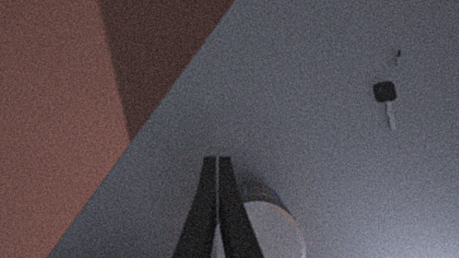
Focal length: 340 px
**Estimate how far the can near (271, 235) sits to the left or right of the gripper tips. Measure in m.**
right 0.042 meters

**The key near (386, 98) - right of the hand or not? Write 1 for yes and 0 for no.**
1

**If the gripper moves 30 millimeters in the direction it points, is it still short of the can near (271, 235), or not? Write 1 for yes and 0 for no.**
1

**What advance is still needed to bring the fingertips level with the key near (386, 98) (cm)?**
21.9 centimeters

